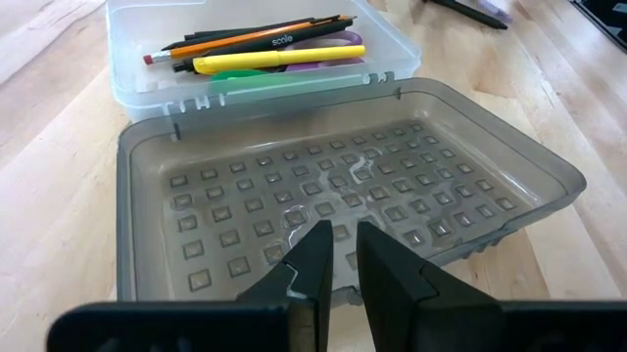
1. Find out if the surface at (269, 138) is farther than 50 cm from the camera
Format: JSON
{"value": false}
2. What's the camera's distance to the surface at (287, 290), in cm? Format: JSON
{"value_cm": 6.1}
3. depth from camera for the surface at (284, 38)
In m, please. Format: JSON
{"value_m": 0.267}
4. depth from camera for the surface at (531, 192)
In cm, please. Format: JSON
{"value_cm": 19.4}
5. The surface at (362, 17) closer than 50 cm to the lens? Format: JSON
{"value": true}
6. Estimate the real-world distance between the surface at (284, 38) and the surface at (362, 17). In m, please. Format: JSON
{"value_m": 0.087}
